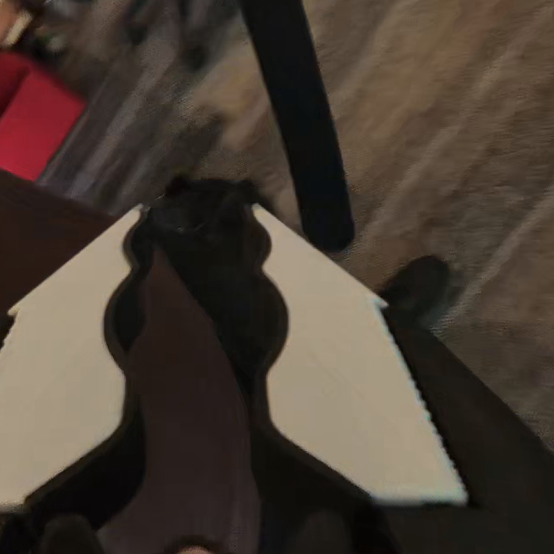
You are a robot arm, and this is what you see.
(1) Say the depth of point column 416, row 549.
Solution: 6.3 cm
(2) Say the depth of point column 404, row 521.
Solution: 6.5 cm
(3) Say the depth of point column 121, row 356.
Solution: 9.2 cm
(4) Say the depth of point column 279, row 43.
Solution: 13.7 cm
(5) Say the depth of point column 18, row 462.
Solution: 6.3 cm
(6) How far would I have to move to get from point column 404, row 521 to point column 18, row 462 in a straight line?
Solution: 5.1 cm
